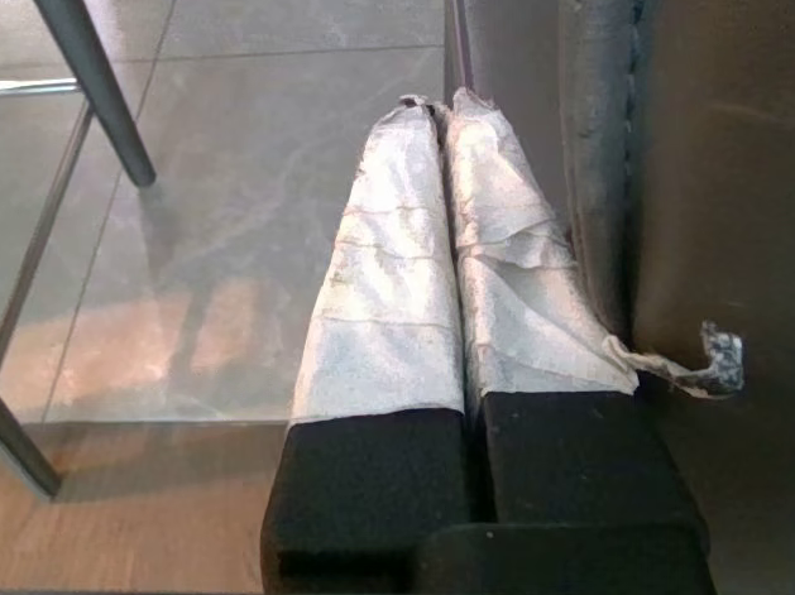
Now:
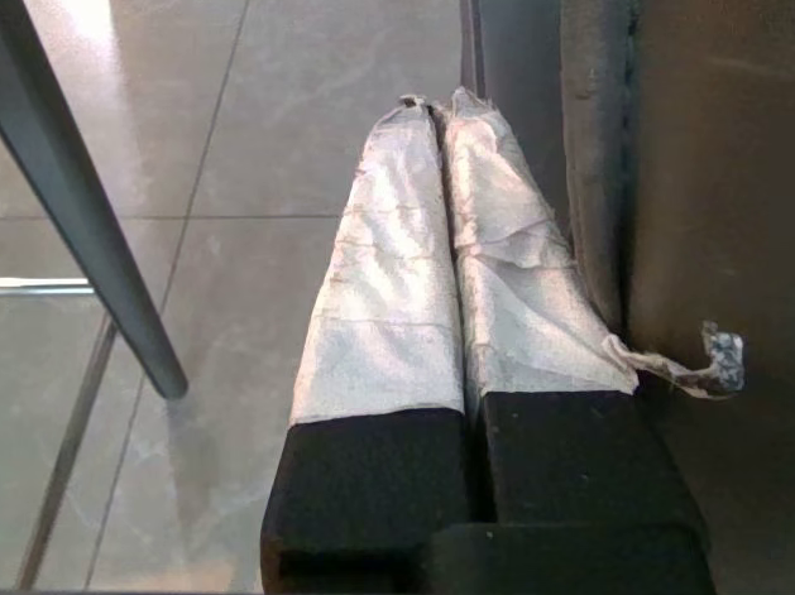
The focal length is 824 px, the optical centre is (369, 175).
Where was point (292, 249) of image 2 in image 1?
[242, 78]
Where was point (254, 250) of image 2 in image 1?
[210, 81]
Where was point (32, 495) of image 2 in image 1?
[29, 258]
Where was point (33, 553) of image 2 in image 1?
[31, 295]
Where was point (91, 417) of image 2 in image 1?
[76, 203]
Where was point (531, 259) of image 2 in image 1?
on the gripper
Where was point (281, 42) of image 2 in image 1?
out of view
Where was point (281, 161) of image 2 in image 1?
[234, 14]
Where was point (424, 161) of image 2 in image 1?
on the gripper
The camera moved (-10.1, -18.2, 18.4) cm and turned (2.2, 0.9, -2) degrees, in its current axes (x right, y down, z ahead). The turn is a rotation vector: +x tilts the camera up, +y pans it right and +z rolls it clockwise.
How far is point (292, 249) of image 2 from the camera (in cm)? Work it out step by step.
Match in image 1: (242, 78)
Lens distortion: small
Corrected for the turn = (242, 78) rotated by (-2.2, -0.9, 2) degrees = (232, 105)
Parallax in y = 105 - 249 = -144 px
Pixels from centre = 105 - 175 = -70 px
Depth = (focal length · move down - pixels from centre · move ahead) / parallax = (824 · (-18.2) - (-70) · 18.4) / (-144) = (-14996.8 - (-1288)) / (-144) = -13708.8 / (-144) = 95.2 cm
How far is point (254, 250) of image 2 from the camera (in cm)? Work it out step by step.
Match in image 1: (210, 81)
Lens distortion: small
Corrected for the turn = (210, 81) rotated by (-2.2, -0.9, 2) degrees = (200, 107)
Parallax in y = 107 - 250 = -143 px
Pixels from centre = 107 - 175 = -68 px
Depth = (focal length · move down - pixels from centre · move ahead) / parallax = (824 · (-18.2) - (-68) · 18.4) / (-143) = (-14996.8 - (-1251.2)) / (-143) = -13745.6 / (-143) = 96.1 cm
